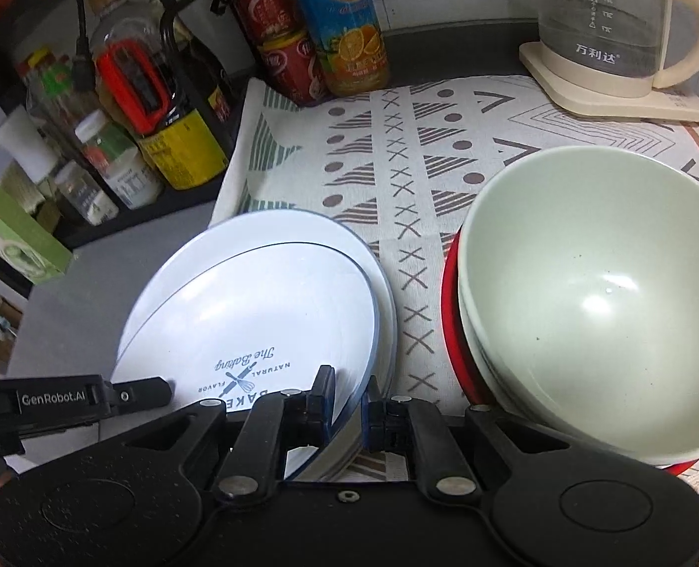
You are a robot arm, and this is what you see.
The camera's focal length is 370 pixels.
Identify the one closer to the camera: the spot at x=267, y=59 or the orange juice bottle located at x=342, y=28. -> the orange juice bottle located at x=342, y=28
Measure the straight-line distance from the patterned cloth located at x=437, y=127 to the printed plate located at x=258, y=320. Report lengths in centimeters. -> 25.3 centimeters
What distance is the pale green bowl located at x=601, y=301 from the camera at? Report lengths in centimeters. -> 17.3 centimeters
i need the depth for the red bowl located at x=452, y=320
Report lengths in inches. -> 5.7 inches
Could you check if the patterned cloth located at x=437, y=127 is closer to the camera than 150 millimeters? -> no
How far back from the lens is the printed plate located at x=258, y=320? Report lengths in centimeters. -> 21.1 centimeters
